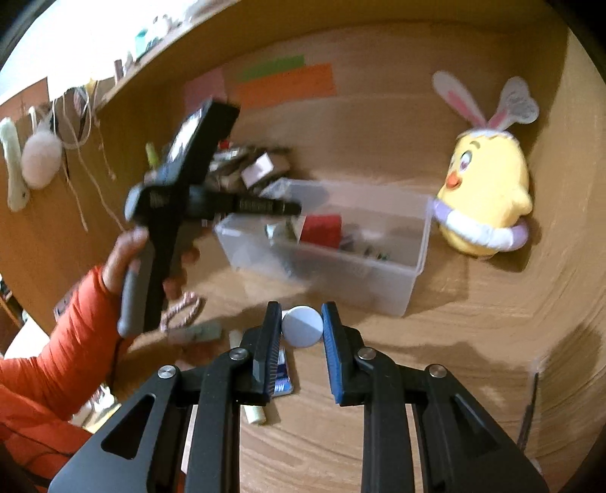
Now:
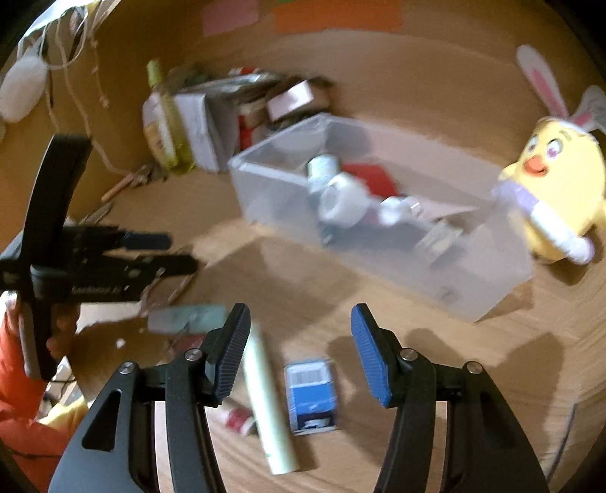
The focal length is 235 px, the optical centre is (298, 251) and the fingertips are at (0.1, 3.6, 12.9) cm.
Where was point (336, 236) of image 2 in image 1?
[295, 270]
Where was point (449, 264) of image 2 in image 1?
[379, 279]
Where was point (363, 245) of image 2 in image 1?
[317, 274]
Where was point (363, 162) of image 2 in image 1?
[318, 213]
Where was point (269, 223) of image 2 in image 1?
[248, 268]
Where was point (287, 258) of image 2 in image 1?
[261, 290]
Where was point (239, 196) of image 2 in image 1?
[226, 251]
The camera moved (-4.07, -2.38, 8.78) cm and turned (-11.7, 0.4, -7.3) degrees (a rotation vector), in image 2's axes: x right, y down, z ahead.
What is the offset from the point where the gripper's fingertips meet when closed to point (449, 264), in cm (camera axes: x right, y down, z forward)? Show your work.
In image 1: (379, 279)
Lens distortion: too large to triangulate
Depth ≈ 13.4 cm
Right of the camera ≈ 10.1 cm
Down from the camera ≈ 0.9 cm
From the fingertips = (right, down, depth) - fingertips = (10.1, 0.9, 13.4) - (0.1, 3.6, 12.9) = (10.0, -2.7, 0.5) cm
Would the fingertips close on that exact spot? no
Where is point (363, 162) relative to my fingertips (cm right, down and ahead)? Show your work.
In image 1: (318, 213)
Lens distortion: too large to triangulate
Depth ≈ 29.1 cm
Right of the camera ≈ 8.7 cm
Down from the camera ≈ -11.9 cm
From the fingertips = (right, down, depth) - fingertips = (8.7, -11.9, 29.1) - (0.1, 3.6, 12.9) = (8.6, -15.5, 16.2) cm
Would the fingertips close on that exact spot? no
